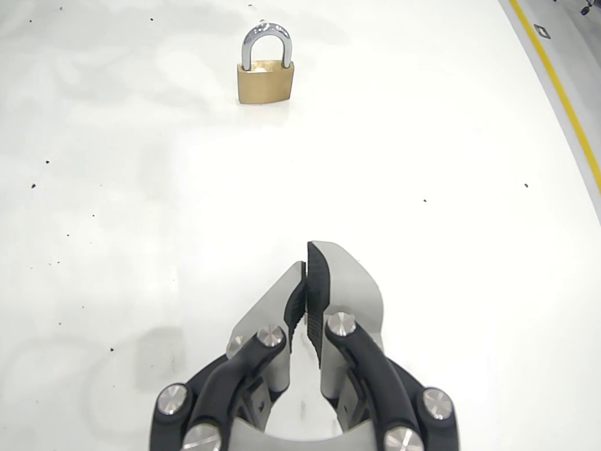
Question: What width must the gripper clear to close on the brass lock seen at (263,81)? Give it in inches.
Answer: 1.6 in

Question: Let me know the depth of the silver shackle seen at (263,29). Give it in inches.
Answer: 7.2 in

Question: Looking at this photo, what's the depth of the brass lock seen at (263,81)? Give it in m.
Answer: 0.215 m

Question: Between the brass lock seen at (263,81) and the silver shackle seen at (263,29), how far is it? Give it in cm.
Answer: 3.7 cm

